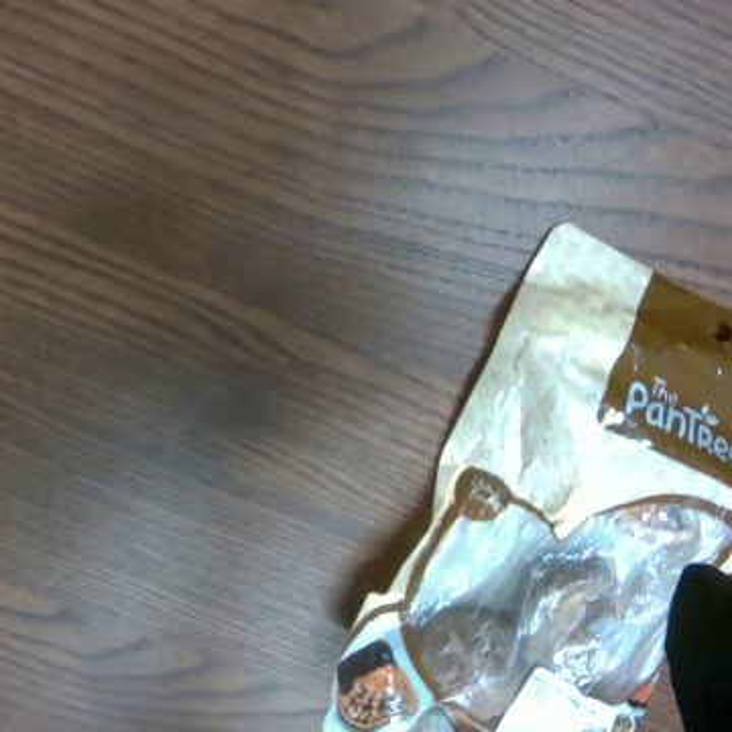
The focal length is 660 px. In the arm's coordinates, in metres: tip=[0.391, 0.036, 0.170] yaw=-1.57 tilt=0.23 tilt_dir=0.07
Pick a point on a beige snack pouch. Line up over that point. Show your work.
Beige snack pouch: at (663, 428)
Going straight down, the gripper lands at: (318, 355)
Gap right in the image ≈ 0.129 m
Gap up in the image ≈ -0.020 m
Image right, in the arm's axes = (cos(yaw), sin(yaw)) = (cos(-1.57), sin(-1.57)) = (0.001, -1.000)
Image up, in the arm's axes = (-sin(yaw), cos(yaw)) = (1.000, 0.001)
Move = gap right × image right + gap up × image up = 0.129 × (0.001, -1.000) + (-0.020) × (1.000, 0.001) = (-0.020, -0.129) m
Goal = tip + move = (0.391, 0.036) + (-0.020, -0.129) = (0.371, -0.093) m
Distance to move = √((-0.020)² + (-0.129)²) = 0.131 m
Already lined up (within 0.02 m)? 0.131 ≥ 0.02, so no
